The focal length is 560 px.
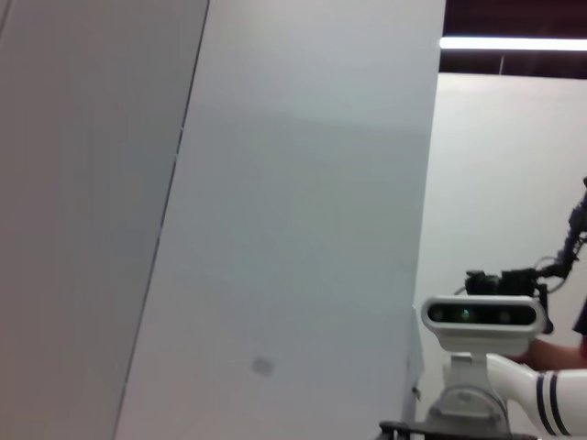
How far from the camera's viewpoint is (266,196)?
0.882 m

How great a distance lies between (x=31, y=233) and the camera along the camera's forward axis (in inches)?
23.44

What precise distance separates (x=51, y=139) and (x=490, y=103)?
2944 mm

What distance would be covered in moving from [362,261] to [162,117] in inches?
14.82

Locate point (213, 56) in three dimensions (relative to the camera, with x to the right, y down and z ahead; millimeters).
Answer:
(-127, -286, 962)

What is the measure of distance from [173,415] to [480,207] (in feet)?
8.057

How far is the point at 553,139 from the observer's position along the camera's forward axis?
2.998 meters

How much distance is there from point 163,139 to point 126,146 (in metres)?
0.114

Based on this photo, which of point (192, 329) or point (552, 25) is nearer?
point (192, 329)

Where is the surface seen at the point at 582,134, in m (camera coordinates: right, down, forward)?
(1.558, -0.469, 2.977)

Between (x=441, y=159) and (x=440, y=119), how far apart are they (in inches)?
9.74

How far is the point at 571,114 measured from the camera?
303.1cm

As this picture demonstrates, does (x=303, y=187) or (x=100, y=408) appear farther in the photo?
(x=303, y=187)

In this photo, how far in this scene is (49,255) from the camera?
629 millimetres

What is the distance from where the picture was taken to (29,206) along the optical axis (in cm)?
58.8

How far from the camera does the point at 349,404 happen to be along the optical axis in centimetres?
78.4

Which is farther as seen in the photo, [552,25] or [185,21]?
[552,25]

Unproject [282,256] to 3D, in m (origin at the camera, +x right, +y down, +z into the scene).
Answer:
(-0.008, 0.051, 0.854)

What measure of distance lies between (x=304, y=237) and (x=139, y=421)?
360mm

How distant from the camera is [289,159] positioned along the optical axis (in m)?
0.894

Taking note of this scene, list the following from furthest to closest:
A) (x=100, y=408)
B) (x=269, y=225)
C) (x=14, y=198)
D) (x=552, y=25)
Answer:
(x=552, y=25) → (x=269, y=225) → (x=100, y=408) → (x=14, y=198)

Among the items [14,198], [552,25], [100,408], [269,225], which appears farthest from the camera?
[552,25]

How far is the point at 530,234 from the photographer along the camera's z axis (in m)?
2.846
